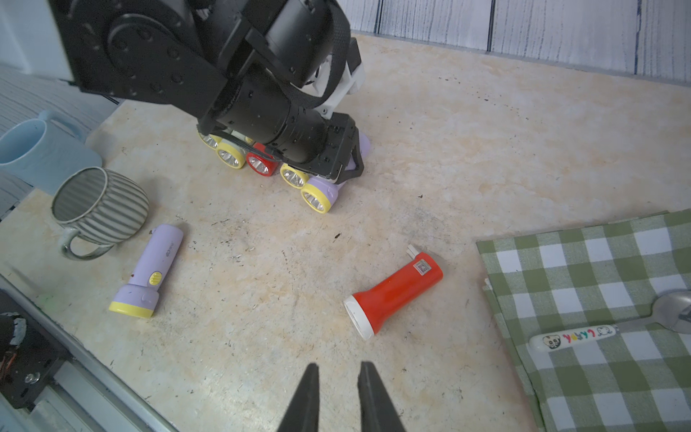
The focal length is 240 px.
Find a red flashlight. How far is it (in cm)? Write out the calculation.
Position in the image: (396, 295)
Opposite edges: (353, 323), (432, 257)
Size in pixels = sqrt((432 - 353)^2 + (323 - 257)^2) = 103 px
Actual size ≈ 11.5 cm
Depth = focal length * actual size / size in pixels = 240 * 11.5 / 103 = 26.8 cm
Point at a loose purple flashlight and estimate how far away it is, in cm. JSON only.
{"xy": [149, 273], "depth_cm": 31.9}
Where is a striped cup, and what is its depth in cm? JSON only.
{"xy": [97, 202], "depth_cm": 32.1}
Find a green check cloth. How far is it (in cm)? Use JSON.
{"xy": [598, 299], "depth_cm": 25.1}
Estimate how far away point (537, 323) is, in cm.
25.2
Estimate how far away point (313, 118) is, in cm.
23.9
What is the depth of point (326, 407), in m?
0.261
